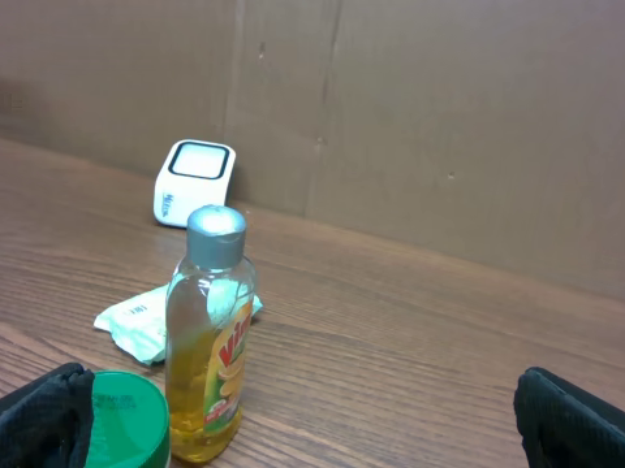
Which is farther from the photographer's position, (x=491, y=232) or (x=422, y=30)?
(x=491, y=232)

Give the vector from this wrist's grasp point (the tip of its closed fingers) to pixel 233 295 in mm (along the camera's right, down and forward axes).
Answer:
(-43, -1, 135)

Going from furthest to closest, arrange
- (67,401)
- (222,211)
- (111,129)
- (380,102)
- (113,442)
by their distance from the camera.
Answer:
(111,129) → (380,102) → (222,211) → (113,442) → (67,401)

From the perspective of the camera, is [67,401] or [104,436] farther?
[104,436]

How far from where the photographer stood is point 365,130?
58.8 centimetres

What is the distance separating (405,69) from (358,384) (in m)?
0.399

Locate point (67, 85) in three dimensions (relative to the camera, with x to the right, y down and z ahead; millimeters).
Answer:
(-411, -250, 701)

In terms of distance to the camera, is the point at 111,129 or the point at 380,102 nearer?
the point at 380,102

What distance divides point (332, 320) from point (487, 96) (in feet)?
1.133

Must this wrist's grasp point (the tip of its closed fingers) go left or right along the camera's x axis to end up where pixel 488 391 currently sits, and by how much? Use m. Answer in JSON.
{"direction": "right", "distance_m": 0.156}

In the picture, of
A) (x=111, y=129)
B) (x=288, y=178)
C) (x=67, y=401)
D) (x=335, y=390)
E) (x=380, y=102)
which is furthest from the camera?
(x=111, y=129)

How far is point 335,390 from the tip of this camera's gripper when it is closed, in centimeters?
26.7

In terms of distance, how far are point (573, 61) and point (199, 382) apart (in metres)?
0.534

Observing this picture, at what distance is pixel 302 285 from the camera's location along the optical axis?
18.89 inches

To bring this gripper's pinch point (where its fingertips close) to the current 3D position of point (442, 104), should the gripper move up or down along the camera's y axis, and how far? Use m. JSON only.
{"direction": "up", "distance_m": 0.204}

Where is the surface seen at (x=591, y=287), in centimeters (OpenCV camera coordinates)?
(38.8, 7.5, 58.2)

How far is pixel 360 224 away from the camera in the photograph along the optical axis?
643 mm

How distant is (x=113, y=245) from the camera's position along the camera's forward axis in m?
0.493

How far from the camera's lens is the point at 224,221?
0.221m

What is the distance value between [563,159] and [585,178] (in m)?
0.038

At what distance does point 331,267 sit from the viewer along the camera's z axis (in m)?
0.528

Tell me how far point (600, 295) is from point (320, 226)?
402mm

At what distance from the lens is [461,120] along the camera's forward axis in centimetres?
54.9

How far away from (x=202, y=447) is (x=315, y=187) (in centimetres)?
43.6

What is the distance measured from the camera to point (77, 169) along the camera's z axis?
683 mm

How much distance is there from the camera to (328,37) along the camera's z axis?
55.6cm

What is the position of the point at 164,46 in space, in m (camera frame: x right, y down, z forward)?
(-0.221, -0.281, 0.626)
